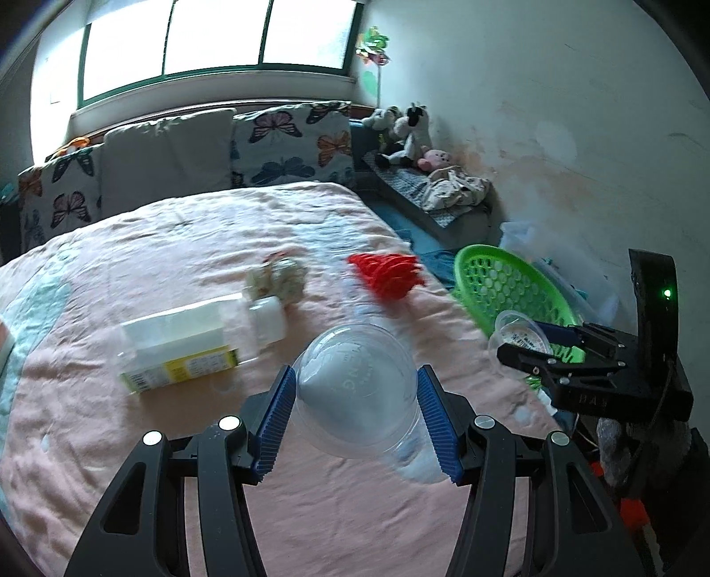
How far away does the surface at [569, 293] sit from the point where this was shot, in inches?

Somewhere near 21.3 inches.

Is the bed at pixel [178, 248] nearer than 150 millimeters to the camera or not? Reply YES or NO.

NO

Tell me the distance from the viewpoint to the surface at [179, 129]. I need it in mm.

About 725 millimeters.

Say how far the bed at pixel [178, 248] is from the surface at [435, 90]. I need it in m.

~1.395 meters

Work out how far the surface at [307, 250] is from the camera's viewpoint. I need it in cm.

Somewhere near 36.0 centimeters.

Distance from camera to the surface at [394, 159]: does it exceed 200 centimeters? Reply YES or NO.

NO

